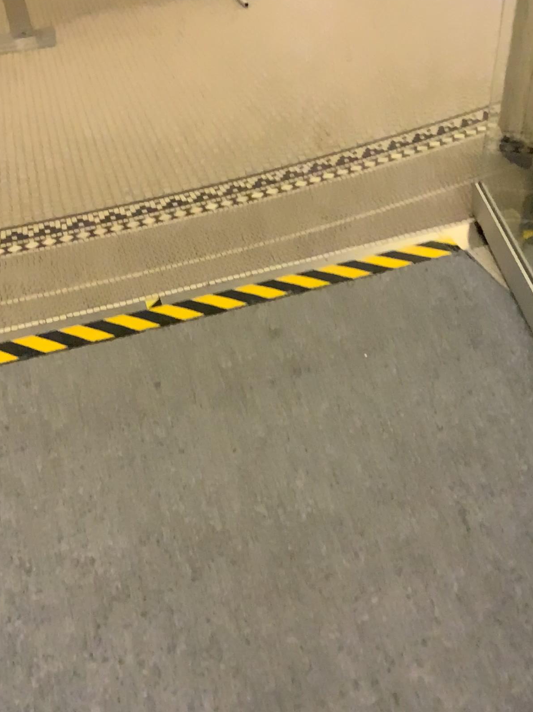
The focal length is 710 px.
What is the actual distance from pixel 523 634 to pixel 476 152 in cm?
220

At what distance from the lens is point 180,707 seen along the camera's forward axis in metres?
1.30

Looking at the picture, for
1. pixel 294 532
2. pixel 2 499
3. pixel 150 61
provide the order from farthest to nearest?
pixel 150 61
pixel 2 499
pixel 294 532

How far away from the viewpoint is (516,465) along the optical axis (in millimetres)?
1680

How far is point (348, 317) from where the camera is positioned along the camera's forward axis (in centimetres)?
217

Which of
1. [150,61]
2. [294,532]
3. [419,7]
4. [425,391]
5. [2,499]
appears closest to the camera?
[294,532]

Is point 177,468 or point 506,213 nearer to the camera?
point 177,468

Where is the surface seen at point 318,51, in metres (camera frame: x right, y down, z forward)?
(0.30, -1.78, 4.19)

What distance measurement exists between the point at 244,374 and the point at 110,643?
0.84 m

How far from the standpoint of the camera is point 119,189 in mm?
2951

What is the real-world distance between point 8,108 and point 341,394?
282 cm

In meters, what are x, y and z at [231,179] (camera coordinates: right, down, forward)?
(-0.15, -0.73, 2.95)

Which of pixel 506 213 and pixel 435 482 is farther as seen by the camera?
pixel 506 213

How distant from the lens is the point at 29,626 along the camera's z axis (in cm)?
144

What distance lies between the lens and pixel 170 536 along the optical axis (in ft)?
5.23

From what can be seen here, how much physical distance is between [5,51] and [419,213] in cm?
334

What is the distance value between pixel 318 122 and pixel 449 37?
1371mm

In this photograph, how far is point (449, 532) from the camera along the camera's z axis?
1.55 metres

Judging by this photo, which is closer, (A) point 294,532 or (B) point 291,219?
(A) point 294,532

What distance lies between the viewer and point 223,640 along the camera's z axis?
1392mm

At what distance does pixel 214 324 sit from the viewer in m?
2.20

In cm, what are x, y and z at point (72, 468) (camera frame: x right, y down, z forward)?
(-49, 28, 177)

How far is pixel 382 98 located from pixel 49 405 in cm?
244
